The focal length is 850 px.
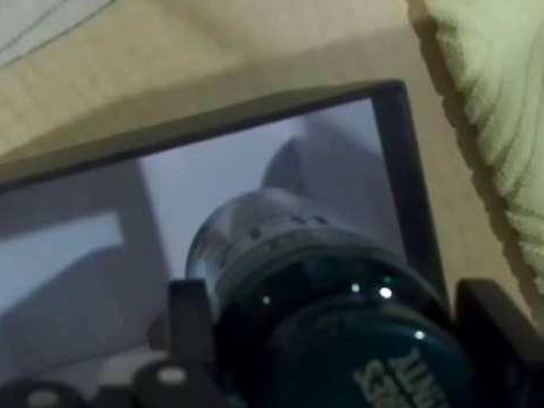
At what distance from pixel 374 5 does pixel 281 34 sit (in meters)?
0.035

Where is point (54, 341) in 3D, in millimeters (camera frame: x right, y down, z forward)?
(-77, 49, 290)

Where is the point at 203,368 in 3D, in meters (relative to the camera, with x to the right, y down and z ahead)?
(-0.011, 0.025, 0.128)

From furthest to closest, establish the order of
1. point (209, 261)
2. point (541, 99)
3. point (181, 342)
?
1. point (541, 99)
2. point (209, 261)
3. point (181, 342)

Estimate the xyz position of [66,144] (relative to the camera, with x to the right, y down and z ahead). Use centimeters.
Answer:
(-7.2, -2.1, 29.1)

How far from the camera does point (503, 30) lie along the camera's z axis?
316mm

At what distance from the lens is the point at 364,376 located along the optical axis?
0.139 m

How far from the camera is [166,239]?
0.294 m

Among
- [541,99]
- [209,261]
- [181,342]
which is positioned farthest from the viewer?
[541,99]

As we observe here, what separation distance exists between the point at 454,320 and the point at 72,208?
15.6 centimetres

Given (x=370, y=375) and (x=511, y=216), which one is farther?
(x=511, y=216)

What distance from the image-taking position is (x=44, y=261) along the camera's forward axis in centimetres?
28.6

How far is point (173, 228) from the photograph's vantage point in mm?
293

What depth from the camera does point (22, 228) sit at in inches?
11.15

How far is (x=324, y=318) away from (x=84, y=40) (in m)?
0.180

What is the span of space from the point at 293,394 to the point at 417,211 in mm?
88

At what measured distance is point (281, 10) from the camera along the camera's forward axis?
0.304m

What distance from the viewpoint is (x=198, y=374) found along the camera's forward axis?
123 millimetres

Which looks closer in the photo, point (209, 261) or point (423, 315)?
point (423, 315)

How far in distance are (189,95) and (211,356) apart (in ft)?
0.589

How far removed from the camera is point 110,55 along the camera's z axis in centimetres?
29.1
